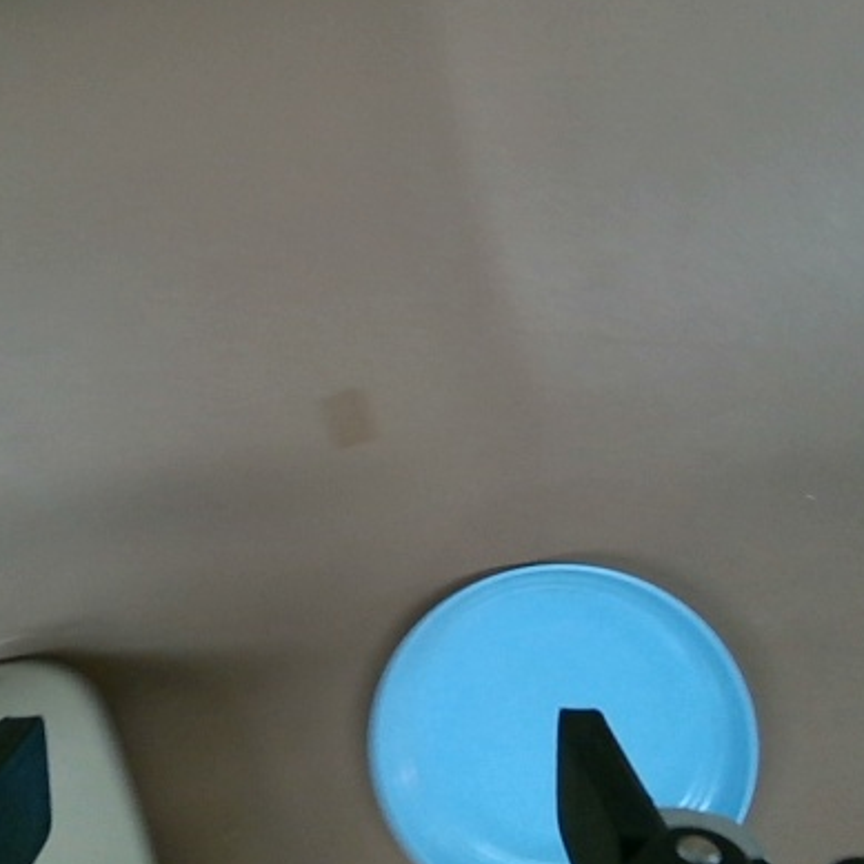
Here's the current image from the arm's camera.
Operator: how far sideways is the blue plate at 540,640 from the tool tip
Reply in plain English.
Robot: The TCP must translate sideways to align with the blue plate at 540,640, by 106 millimeters to the right.
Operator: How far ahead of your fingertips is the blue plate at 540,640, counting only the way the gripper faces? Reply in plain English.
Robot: For the fingertips to be even with the blue plate at 540,640, the arm must advance 291 millimeters.
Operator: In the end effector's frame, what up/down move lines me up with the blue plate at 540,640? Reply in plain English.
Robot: For the arm to point straight at the blue plate at 540,640, its up/down shift in the gripper's frame is 89 millimeters down.
